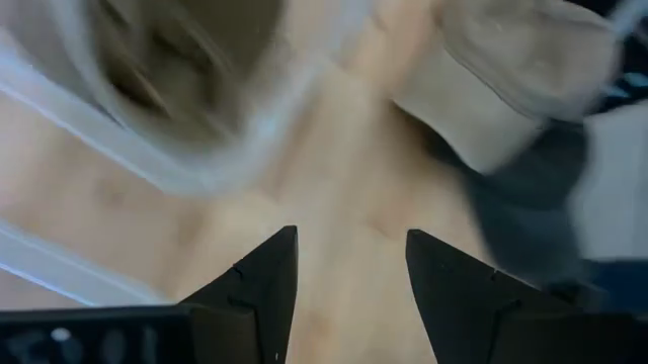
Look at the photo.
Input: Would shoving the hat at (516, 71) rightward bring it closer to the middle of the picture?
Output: no
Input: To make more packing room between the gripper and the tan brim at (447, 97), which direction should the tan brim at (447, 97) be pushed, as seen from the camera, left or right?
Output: right
